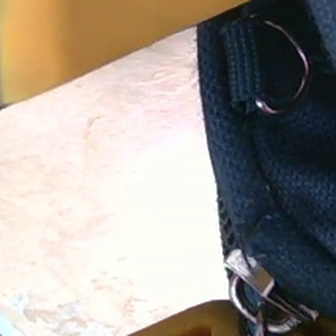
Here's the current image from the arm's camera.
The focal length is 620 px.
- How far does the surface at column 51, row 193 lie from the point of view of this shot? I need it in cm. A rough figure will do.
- It's roughly 24cm from the lens.
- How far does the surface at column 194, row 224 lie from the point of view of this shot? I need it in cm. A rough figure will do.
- It's roughly 21cm from the lens.
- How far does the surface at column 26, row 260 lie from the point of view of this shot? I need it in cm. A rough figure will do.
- It's roughly 25cm from the lens.
